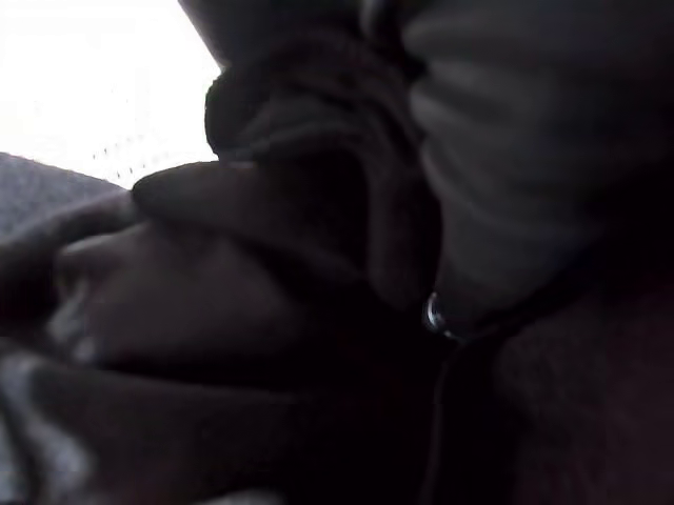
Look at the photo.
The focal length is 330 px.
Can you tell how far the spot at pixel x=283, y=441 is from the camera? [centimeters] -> Roughly 6.8 cm from the viewpoint.
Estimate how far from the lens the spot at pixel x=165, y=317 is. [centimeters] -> About 8.0 cm.
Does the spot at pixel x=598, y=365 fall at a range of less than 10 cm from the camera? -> yes
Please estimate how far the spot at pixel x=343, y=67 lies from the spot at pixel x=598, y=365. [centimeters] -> About 8.5 cm, straight-line.
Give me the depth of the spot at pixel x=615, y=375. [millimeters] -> Somewhere near 63 mm.
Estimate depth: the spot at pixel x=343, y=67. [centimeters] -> Roughly 8.0 cm.
